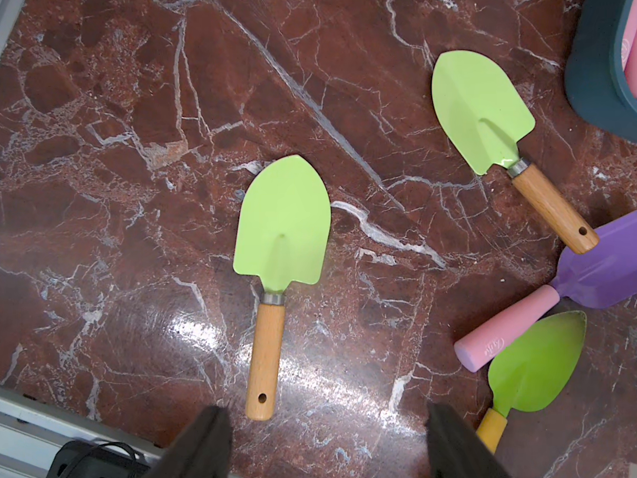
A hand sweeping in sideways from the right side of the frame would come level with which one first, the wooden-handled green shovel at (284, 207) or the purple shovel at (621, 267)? the purple shovel
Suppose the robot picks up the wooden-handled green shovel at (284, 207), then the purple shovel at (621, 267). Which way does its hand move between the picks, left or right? right
